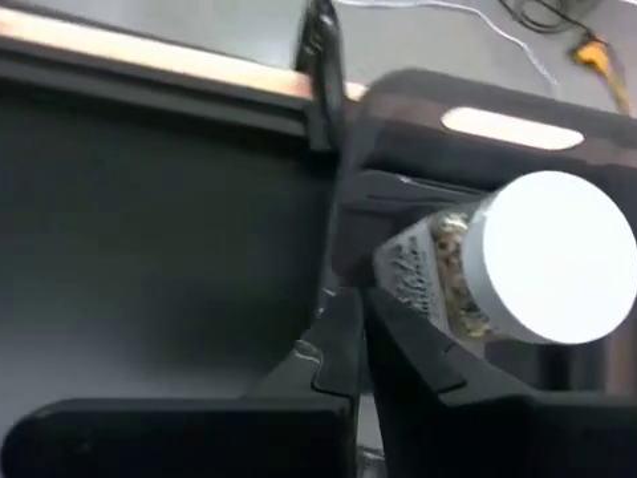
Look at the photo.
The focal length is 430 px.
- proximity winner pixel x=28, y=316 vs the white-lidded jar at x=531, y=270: the white-lidded jar at x=531, y=270
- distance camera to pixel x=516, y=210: 10.6 centimeters
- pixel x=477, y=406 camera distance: 4.8 centimeters
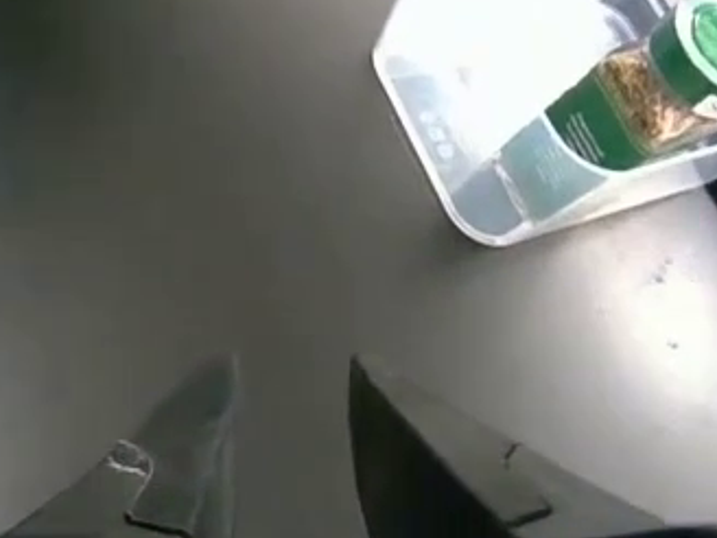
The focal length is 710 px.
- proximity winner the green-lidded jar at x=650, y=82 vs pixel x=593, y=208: the green-lidded jar at x=650, y=82
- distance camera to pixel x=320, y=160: 32.7 centimeters
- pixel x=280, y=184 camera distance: 31.3 centimeters
